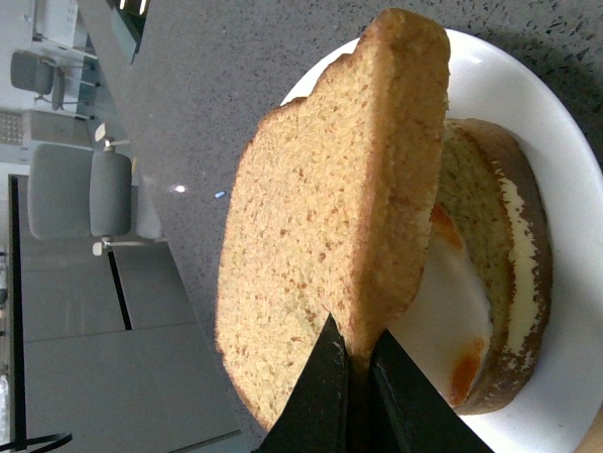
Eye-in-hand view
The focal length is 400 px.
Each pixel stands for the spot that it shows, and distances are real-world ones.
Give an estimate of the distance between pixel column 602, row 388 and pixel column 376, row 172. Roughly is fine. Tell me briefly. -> It comes to 9 cm.
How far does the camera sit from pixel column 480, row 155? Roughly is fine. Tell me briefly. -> 11 cm.
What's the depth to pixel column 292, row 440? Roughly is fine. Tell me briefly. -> 6 cm, roughly.
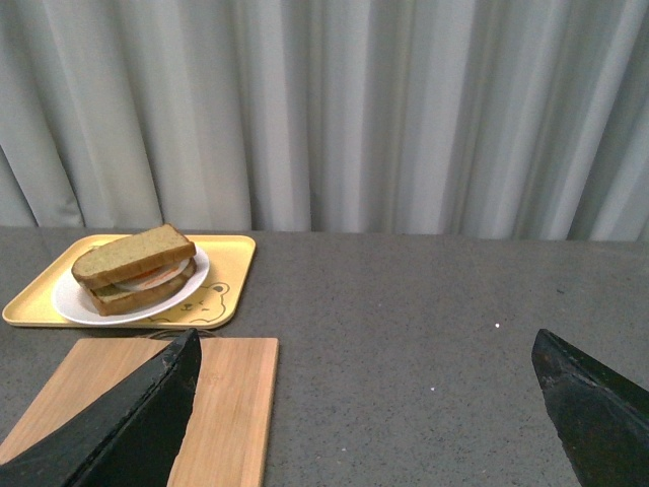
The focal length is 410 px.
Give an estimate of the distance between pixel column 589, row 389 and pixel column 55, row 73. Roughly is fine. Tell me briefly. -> It comes to 77 cm.
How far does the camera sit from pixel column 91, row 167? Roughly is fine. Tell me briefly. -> 69 cm.
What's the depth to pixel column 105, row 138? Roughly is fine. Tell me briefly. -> 64 cm, roughly.
